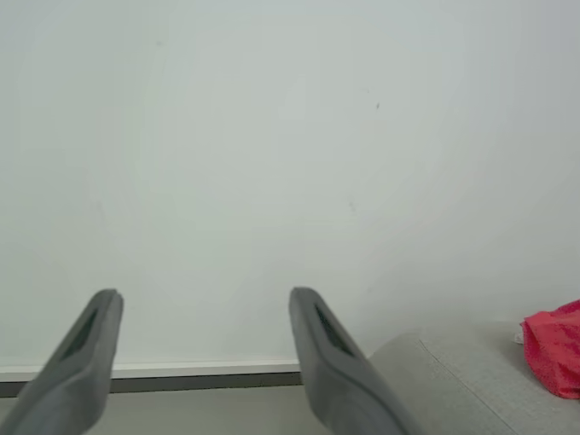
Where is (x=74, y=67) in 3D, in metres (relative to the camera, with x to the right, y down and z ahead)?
(-0.267, -0.191, 0.500)

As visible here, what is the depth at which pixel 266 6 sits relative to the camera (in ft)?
1.93

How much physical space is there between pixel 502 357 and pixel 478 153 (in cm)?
41.0

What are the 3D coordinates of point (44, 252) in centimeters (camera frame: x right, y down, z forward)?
(-36.4, 4.8, 56.3)

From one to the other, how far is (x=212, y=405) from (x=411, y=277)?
0.50 meters

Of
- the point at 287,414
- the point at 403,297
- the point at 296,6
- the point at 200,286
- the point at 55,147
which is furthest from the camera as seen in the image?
the point at 403,297

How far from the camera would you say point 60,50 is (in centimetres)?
48.6

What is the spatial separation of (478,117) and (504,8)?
169 mm

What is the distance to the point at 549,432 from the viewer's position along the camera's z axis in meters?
0.49

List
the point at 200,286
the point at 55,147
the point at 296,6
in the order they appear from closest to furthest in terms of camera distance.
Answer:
the point at 55,147, the point at 296,6, the point at 200,286

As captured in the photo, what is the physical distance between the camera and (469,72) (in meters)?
0.78

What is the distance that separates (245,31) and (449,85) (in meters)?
0.37

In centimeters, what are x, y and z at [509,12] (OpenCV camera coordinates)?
(33.8, -32.0, 76.8)

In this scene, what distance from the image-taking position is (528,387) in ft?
1.81

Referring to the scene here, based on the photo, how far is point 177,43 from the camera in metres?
0.55

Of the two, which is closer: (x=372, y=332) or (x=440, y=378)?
(x=440, y=378)

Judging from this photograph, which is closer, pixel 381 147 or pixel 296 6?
pixel 296 6

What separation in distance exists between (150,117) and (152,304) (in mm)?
318

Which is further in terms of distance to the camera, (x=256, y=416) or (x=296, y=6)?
(x=256, y=416)

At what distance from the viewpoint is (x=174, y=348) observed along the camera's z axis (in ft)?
2.45

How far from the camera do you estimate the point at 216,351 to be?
79.6cm

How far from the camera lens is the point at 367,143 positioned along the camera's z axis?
0.75 meters

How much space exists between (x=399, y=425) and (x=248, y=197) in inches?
24.73
